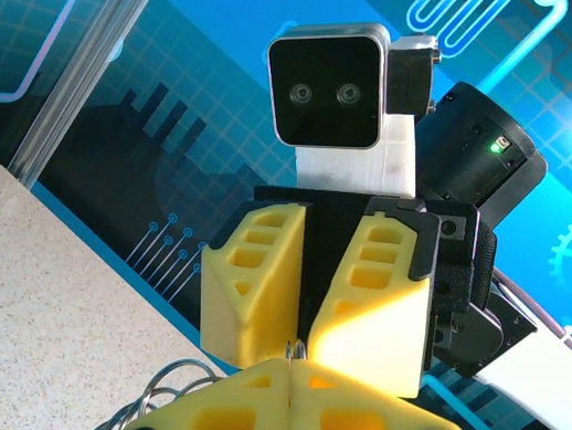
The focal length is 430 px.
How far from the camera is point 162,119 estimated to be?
72.7cm

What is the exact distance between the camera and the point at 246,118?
694 millimetres

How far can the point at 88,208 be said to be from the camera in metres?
0.803

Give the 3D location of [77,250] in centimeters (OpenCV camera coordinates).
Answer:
(-35.7, 6.1, 73.0)

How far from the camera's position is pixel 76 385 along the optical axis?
0.547m

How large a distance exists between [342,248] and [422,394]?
66.5 centimetres

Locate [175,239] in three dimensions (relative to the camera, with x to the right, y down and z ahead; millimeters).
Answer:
(-200, 44, 775)

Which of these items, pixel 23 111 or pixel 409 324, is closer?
pixel 409 324

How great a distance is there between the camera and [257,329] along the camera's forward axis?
0.374 ft

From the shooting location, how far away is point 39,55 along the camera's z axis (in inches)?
25.42

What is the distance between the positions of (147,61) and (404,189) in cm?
65.0

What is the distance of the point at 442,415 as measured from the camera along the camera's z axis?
72.9cm

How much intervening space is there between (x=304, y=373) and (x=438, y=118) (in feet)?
0.620

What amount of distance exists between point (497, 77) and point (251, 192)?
403 millimetres

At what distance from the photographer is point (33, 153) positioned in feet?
2.523

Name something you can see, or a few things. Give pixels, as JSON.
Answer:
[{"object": "silvery rings", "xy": [152, 397]}]

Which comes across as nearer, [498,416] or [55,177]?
[498,416]

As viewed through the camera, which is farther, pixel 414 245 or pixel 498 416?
pixel 498 416
